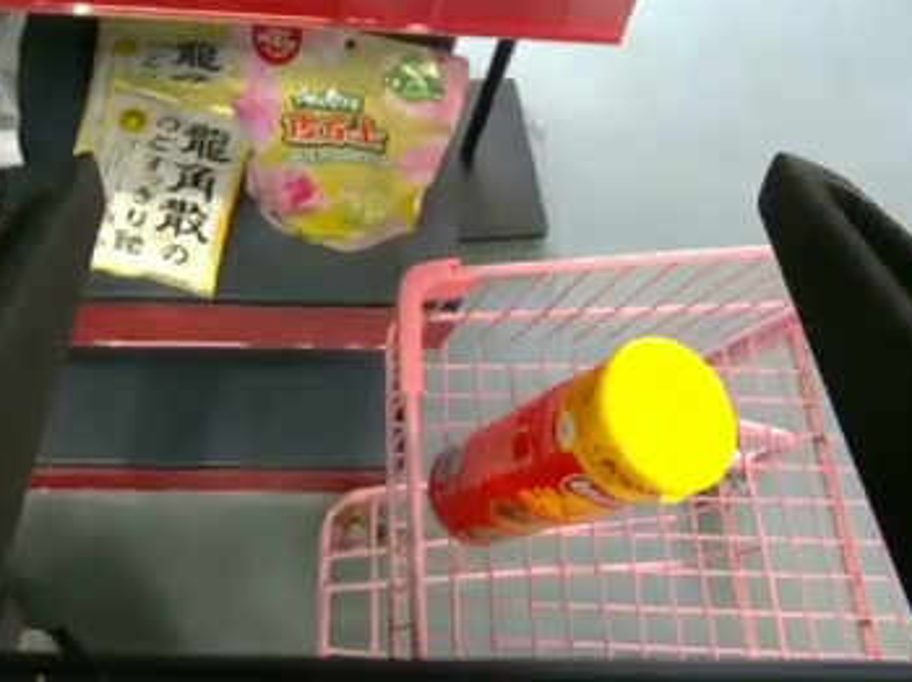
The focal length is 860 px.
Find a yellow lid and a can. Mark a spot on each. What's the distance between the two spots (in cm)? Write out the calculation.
Yellow lid: at (663, 399), depth ~ 37.6 cm
Can: at (616, 443), depth ~ 36.4 cm
Offset across the image ~ 2.9 cm
Depth offset = 37.6 - 36.4 = 1.2 cm
Total distance = sqrt(offset across the image**2 + depth offset**2) = sqrt(2.9**2 + 1.2**2) = 3.1 cm
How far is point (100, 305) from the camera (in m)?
0.698
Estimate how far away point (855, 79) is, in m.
1.629
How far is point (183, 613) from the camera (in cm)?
107.1
